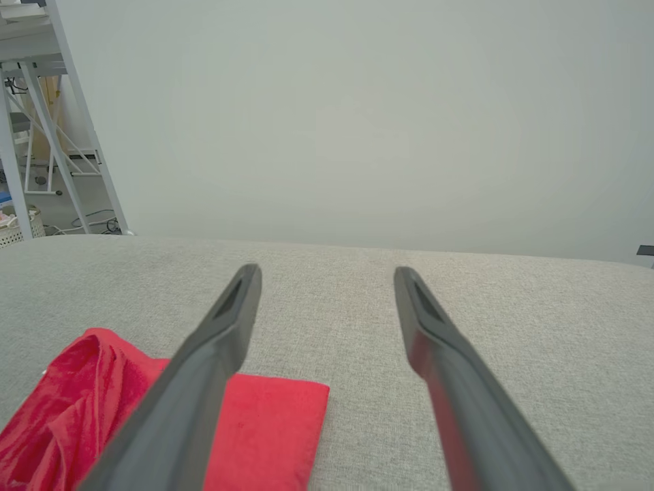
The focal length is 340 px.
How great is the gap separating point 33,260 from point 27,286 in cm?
9.4

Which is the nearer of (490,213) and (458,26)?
(458,26)

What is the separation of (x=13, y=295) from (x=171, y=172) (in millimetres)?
436

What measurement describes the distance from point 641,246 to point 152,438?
82.0 cm

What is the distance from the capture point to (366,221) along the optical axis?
0.706 m

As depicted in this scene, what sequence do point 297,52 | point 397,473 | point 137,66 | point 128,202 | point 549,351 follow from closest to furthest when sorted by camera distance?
point 397,473 → point 549,351 → point 297,52 → point 137,66 → point 128,202

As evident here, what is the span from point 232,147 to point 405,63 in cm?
37.0

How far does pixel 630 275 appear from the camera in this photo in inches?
16.27

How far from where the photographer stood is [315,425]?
22.3cm

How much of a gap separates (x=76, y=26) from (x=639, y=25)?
0.991 metres

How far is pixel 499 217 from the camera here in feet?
2.110

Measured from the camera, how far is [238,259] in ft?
1.486

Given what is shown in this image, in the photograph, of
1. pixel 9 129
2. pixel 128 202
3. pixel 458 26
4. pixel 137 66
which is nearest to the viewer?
pixel 458 26

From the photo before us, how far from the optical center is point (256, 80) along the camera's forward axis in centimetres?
62.0

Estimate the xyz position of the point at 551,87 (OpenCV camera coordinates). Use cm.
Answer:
(35.3, -24.9, 52.8)

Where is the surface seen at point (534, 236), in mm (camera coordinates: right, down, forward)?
(393, -16, 645)

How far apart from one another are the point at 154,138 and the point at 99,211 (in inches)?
53.46

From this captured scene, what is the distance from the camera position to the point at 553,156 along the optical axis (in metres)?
0.573

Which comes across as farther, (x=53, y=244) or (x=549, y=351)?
(x=53, y=244)

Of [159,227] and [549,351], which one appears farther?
[159,227]

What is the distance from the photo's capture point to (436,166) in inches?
24.57

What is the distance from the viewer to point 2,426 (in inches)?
9.34

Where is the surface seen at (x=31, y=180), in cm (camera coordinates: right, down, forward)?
(-220.9, -48.7, 235.8)
